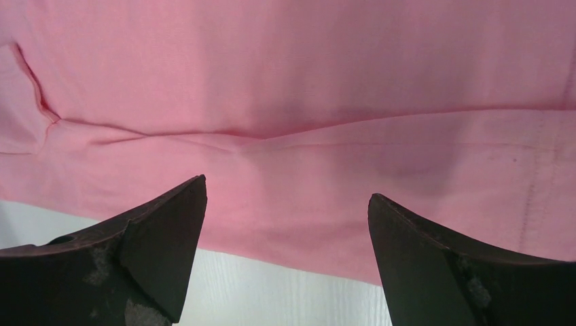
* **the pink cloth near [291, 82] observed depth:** 17.1 centimetres.
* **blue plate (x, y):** Blue plate not found.
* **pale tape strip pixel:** Pale tape strip not visible.
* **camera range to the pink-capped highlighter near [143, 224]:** Not found.
